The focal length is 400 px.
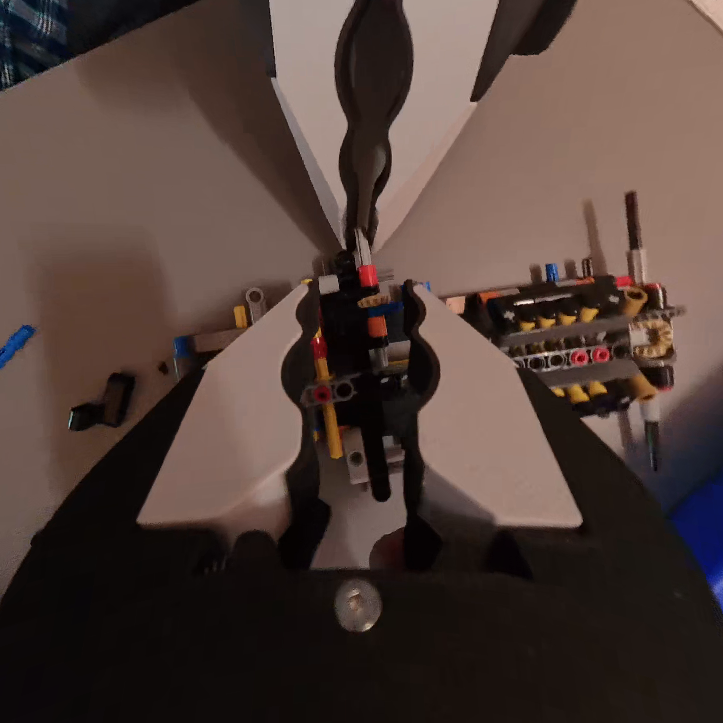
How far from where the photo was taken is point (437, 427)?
3.17 inches

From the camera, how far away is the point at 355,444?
16.5 cm

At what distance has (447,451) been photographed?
0.248 feet

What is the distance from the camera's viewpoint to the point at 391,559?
19.1cm

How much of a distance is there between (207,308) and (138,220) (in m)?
0.050

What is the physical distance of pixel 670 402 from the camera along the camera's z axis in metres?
0.187

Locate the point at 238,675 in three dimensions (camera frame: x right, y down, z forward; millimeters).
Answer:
(-13, 34, 47)

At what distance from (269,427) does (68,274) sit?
0.517ft

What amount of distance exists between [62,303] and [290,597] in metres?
0.185

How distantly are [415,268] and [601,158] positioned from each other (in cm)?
9.8

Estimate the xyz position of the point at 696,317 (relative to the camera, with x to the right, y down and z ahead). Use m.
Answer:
(0.153, -0.021, 0.183)

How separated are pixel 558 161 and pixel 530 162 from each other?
0.013 m

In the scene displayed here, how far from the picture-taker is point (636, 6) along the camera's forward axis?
16.8cm

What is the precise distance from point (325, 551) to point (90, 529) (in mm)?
144

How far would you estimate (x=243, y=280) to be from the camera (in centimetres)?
17.9

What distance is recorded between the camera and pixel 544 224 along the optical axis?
0.178 meters

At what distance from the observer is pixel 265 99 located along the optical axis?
17.0cm

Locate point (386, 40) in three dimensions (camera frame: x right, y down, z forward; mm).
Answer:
(11, -145, 168)
